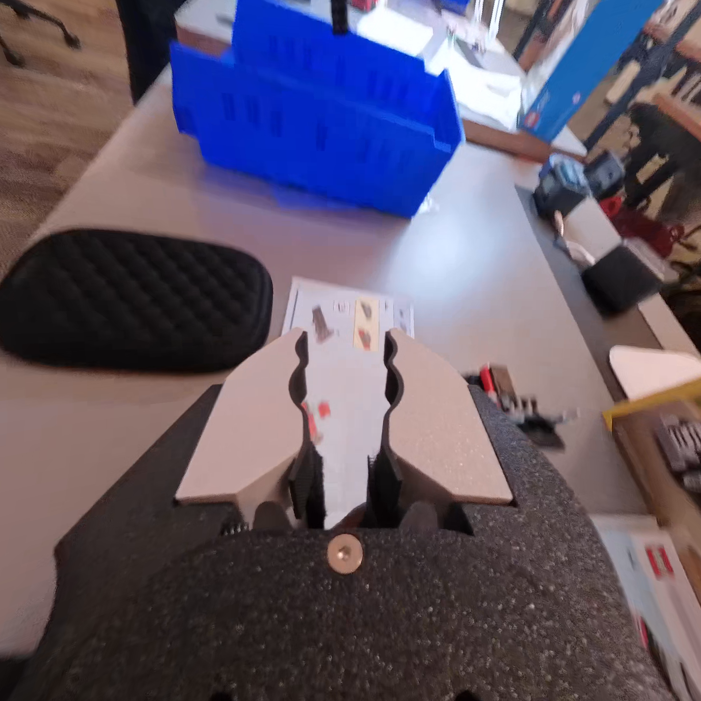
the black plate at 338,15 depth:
25.4 cm
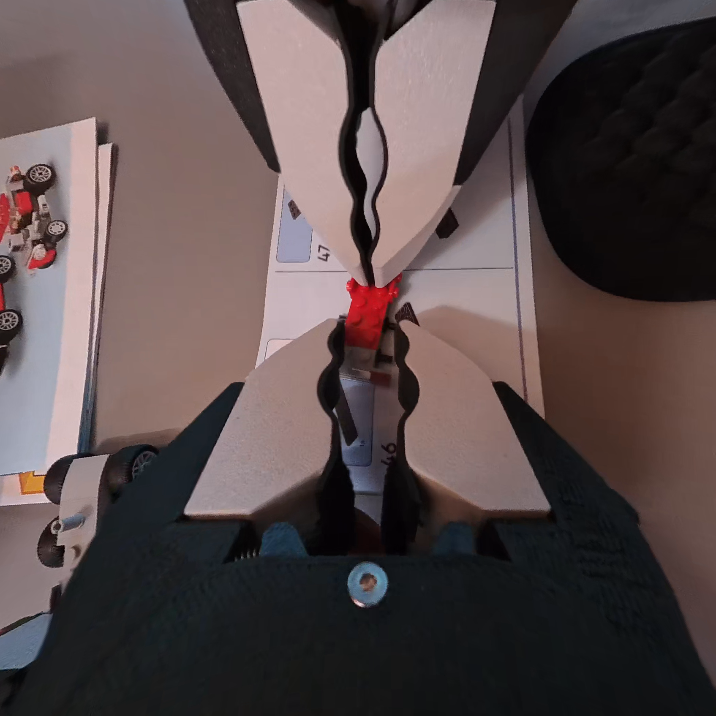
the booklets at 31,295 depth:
19.1 cm
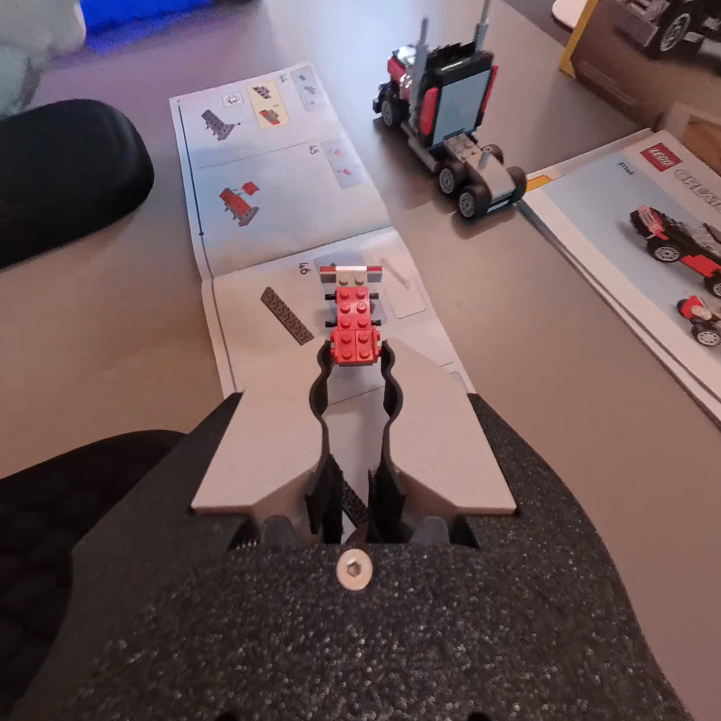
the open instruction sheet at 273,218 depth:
20.6 cm
